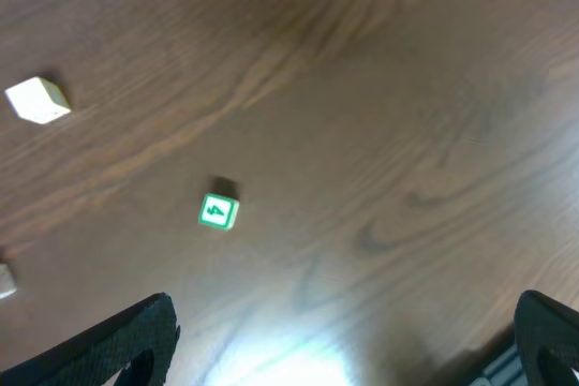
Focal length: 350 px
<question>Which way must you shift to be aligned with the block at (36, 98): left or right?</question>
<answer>left</answer>
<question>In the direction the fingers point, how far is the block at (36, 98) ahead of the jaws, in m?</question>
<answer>approximately 0.255 meters</answer>
